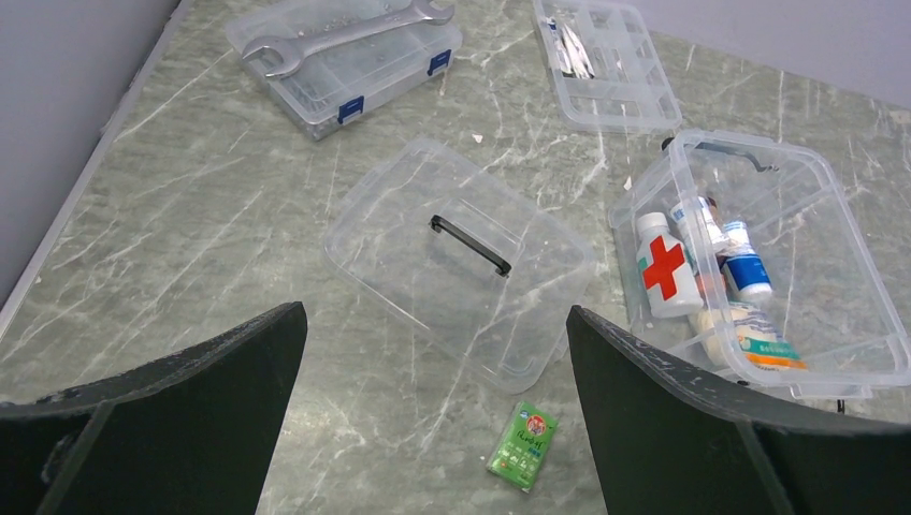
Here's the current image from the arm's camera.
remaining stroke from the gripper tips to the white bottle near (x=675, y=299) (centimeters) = 14.2
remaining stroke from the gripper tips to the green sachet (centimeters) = 2.6
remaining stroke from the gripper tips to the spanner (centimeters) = 33.7
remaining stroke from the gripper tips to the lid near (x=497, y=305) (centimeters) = 15.3
